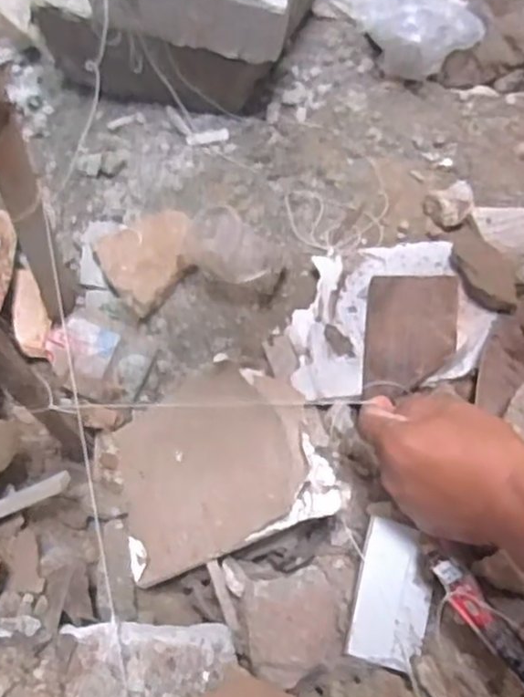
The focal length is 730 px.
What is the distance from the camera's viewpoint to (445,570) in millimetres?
431

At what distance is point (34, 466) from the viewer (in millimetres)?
576

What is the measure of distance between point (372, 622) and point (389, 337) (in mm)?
236

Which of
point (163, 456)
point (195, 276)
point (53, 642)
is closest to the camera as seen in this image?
point (53, 642)

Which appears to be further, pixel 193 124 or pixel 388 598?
pixel 193 124

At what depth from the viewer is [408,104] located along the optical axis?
0.784 m

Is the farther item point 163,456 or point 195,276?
point 195,276

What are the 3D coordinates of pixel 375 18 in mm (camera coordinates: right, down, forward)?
(114, -332, 784)

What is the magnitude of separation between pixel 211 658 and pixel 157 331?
0.293 meters

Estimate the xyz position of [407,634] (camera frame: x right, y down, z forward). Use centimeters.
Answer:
(9.0, 17.8, 44.0)

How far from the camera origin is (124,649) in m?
0.450

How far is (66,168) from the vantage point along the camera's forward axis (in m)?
0.744

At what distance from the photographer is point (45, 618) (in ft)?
1.487

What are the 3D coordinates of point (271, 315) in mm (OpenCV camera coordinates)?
(8, -27, 645)

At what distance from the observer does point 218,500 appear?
1.608 feet

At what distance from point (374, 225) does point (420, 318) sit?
12.1 centimetres

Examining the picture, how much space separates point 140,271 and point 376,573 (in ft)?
1.089

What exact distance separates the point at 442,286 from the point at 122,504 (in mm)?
316

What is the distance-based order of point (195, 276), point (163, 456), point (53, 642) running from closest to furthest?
point (53, 642) → point (163, 456) → point (195, 276)

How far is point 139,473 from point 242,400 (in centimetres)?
12.8

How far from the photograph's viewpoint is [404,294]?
24.16 inches

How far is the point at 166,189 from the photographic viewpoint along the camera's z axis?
0.713m
